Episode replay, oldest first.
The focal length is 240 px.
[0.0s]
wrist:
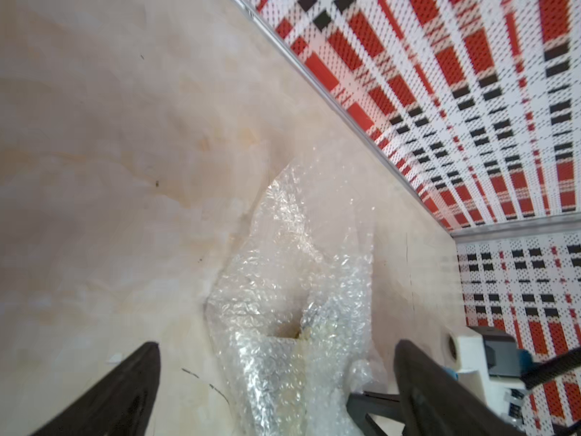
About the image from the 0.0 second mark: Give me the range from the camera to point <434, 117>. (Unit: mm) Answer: Approximately 475mm.
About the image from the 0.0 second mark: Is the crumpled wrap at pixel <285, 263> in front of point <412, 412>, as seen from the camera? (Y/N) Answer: N.
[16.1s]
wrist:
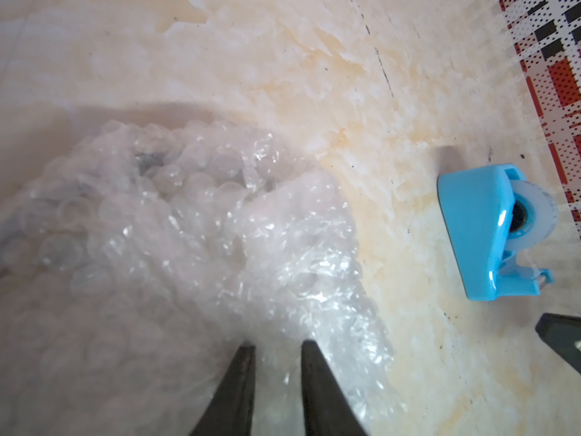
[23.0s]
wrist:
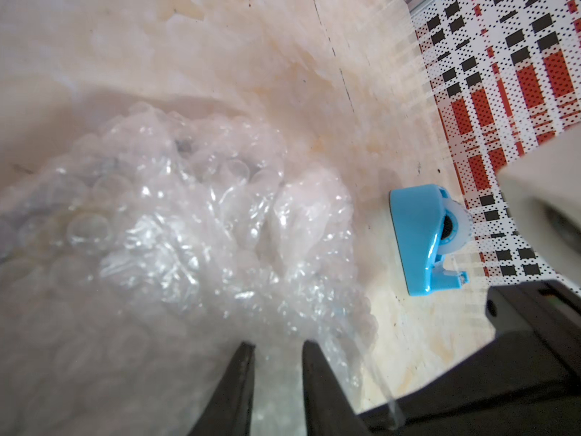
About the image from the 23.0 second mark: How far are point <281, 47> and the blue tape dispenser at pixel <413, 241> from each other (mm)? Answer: Approximately 195mm.
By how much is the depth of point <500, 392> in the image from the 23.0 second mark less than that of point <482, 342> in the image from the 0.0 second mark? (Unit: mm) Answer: 126mm.
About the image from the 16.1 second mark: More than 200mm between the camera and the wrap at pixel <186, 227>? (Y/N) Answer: N.
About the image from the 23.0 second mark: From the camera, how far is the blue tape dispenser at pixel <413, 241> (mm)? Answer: Approximately 242mm.
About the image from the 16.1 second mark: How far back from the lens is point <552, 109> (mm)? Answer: Approximately 455mm.
